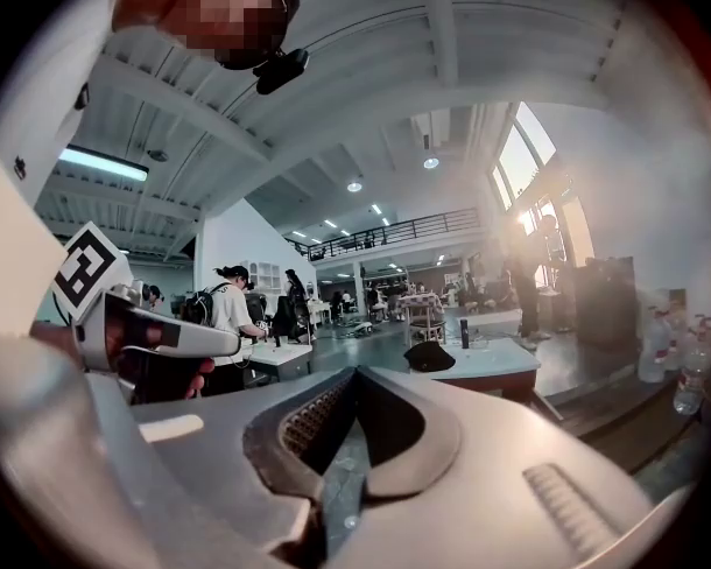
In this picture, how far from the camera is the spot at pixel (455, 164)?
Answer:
549.0 centimetres
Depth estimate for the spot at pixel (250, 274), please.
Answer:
355.9 centimetres
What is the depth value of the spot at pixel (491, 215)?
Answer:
479.3 centimetres
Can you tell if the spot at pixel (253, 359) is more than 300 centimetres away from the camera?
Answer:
no
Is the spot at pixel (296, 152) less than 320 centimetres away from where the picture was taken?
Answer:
yes
